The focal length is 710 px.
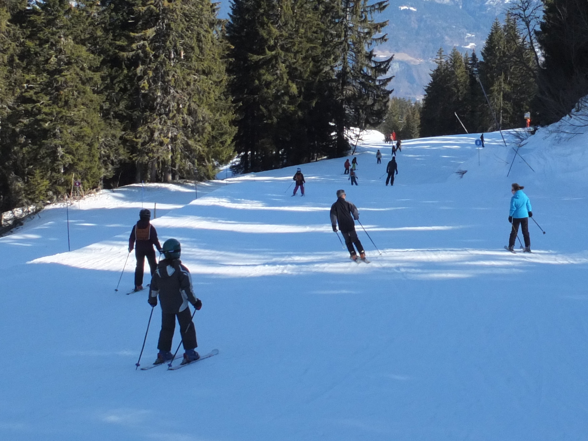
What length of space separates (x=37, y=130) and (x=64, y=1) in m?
6.38

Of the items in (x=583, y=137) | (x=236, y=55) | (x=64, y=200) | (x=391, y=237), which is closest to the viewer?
(x=391, y=237)

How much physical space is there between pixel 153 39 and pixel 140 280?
25.7 meters

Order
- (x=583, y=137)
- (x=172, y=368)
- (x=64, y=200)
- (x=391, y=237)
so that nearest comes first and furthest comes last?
1. (x=172, y=368)
2. (x=391, y=237)
3. (x=583, y=137)
4. (x=64, y=200)

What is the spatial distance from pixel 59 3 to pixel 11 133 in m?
7.82

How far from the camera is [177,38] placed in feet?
126

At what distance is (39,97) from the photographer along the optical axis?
35.8 metres

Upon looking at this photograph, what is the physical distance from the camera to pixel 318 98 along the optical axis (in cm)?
4685

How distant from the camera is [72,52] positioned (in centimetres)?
3559

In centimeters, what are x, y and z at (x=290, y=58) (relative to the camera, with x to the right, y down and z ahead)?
(-17, -1025, 4467)

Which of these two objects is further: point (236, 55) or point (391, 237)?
point (236, 55)

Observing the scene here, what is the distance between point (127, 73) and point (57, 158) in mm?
6190

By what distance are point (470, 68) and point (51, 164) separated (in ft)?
157

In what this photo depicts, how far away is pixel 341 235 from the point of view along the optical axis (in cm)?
1887

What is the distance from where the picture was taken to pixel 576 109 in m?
33.4

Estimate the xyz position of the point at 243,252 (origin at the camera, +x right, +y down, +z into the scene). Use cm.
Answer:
(-130, 82, 1979)

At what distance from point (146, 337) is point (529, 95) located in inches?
2598

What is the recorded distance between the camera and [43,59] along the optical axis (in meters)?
35.7

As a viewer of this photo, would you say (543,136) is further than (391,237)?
Yes

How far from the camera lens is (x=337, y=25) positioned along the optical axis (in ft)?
158

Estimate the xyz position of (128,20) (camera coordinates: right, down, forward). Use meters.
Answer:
(-8.70, -10.73, 38.91)

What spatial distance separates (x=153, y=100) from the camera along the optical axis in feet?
129
